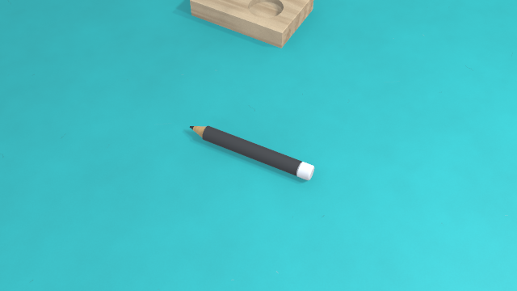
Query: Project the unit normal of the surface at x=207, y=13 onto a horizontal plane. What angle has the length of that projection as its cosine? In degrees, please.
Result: about 0 degrees
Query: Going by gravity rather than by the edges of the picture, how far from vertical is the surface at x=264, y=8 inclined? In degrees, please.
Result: about 90 degrees
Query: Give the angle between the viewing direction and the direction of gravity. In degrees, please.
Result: about 39 degrees
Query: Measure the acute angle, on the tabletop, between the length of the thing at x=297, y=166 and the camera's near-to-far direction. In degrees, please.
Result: about 64 degrees
